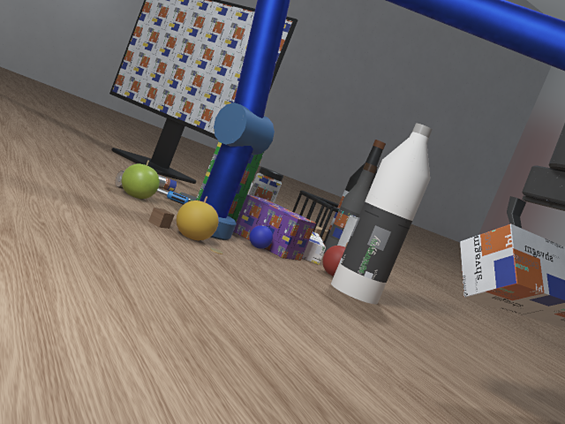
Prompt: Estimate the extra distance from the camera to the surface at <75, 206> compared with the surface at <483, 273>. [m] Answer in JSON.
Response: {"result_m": 0.171}

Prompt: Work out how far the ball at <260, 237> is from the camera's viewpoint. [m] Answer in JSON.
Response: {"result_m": 1.069}

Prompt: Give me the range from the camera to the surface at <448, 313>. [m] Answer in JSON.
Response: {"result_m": 1.227}

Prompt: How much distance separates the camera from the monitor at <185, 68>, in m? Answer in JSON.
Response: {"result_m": 1.703}

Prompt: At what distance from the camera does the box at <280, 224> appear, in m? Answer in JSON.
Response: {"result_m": 1.103}

